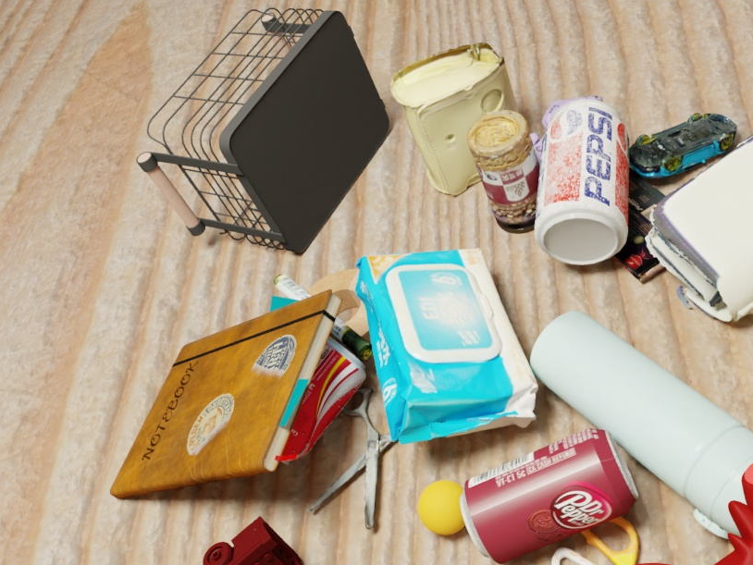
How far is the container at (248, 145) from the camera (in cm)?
89.9
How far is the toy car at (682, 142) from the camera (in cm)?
78.9
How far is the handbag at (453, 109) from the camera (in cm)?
85.0
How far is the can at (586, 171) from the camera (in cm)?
74.5
